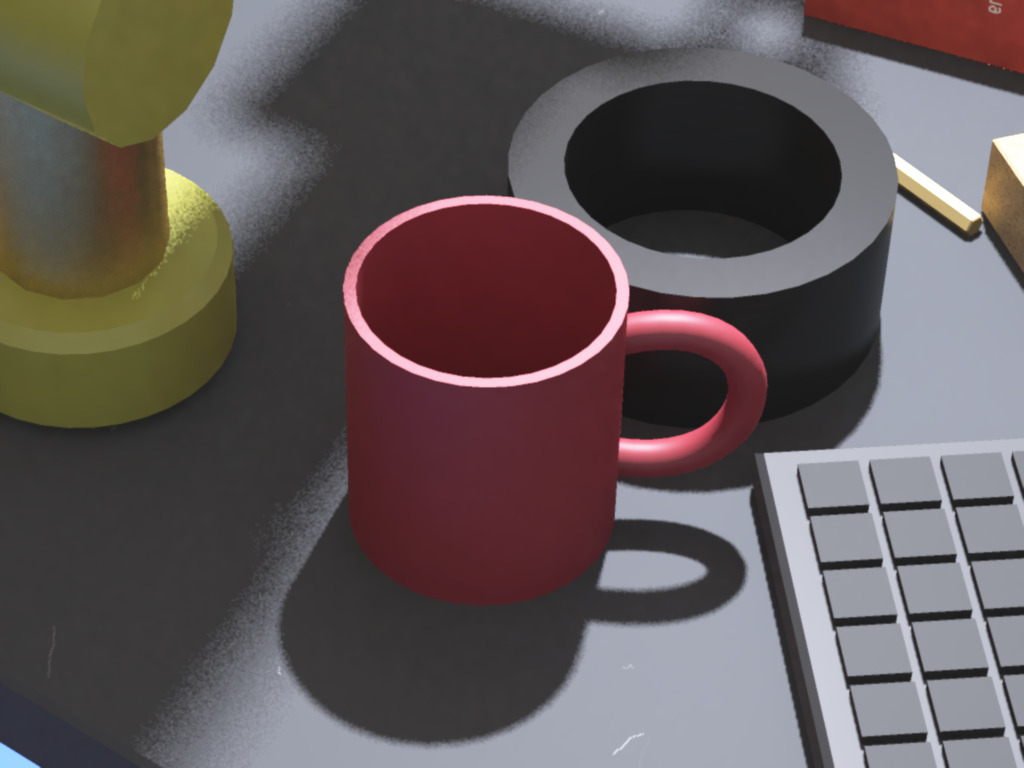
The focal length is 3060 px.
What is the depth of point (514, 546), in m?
0.77
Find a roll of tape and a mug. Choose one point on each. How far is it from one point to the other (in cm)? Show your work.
Roll of tape: at (737, 166), depth ≈ 88.1 cm
Mug: at (516, 445), depth ≈ 74.3 cm
Gap in the image plane ≈ 10.0 cm
Depth gap = 88.1 − 74.3 = 13.8 cm
Total distance = √(gap in the image plane² + depth gap²) = √(10.0² + 13.8²) = 17.0 cm
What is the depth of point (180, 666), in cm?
76.5
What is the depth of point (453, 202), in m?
0.78
